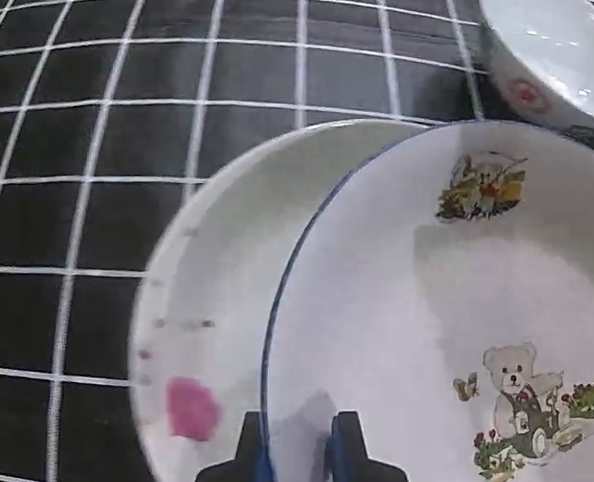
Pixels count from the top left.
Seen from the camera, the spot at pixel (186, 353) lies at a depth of 15.9 centimeters.
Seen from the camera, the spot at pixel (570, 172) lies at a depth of 15.5 centimeters.
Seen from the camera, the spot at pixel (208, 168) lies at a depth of 22.6 centimeters.
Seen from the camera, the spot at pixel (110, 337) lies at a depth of 19.0 centimeters.
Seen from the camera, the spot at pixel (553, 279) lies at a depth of 16.1 centimeters.
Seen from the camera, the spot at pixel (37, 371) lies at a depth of 18.0 centimeters.
